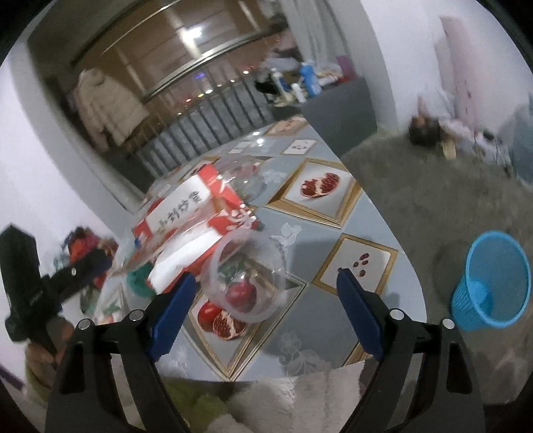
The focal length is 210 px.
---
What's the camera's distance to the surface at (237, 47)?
165.1 cm
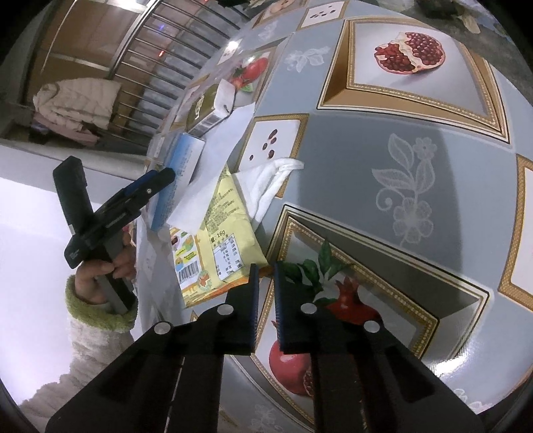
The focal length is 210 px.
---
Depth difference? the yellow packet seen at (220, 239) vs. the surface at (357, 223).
5.7 cm
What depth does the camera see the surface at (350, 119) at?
11.2 cm
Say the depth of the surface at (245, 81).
21.3 cm
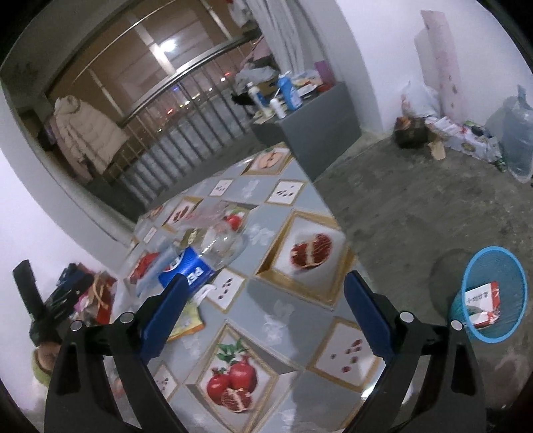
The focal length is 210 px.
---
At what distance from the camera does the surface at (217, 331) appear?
25.9 cm
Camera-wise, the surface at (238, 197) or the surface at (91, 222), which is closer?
the surface at (238, 197)
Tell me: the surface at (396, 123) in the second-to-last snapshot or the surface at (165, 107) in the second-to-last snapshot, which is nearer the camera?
the surface at (396, 123) in the second-to-last snapshot
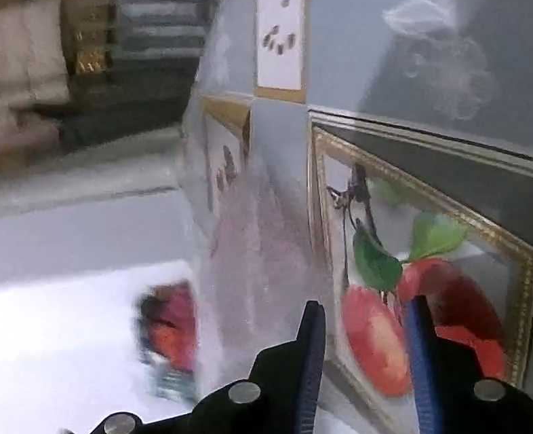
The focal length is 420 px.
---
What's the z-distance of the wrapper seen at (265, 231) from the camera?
21.7 cm
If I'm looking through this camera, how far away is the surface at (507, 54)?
7.5 cm
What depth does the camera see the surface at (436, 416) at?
6.8 cm
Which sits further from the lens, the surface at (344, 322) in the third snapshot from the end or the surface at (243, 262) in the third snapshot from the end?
the surface at (243, 262) in the third snapshot from the end
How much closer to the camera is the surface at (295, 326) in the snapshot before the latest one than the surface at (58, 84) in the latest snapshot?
138.4 cm
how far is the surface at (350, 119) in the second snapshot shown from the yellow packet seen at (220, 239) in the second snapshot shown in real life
12.8 cm
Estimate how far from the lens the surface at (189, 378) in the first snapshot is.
16.9 cm
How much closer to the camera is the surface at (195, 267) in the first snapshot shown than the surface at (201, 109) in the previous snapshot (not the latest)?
180.6 cm
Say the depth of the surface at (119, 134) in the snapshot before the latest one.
154.4 cm
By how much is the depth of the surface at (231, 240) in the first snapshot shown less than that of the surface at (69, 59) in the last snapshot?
152.3 cm
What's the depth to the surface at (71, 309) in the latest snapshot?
132.6 cm
